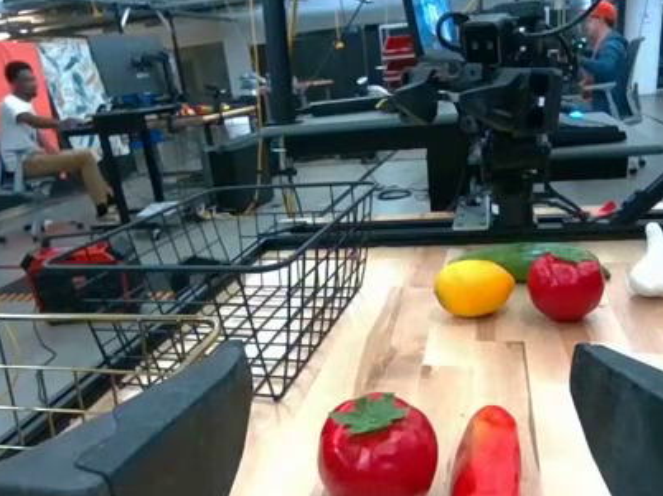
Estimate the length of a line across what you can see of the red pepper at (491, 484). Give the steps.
True size ≈ 3.7 cm
Edges: (451, 484), (520, 484)
Apparent size = 520 − 451 = 69 px
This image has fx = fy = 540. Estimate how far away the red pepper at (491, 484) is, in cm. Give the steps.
Depth = focal length × true size ÷ apparent size = 540 × 3.7 ÷ 69 = 29.0 cm
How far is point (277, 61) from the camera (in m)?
1.130
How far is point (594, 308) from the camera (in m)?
0.526
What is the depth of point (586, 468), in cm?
32.8
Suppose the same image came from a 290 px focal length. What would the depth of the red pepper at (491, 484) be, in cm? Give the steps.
Depth = focal length × true size ÷ apparent size = 290 × 3.7 ÷ 69 = 15.6 cm
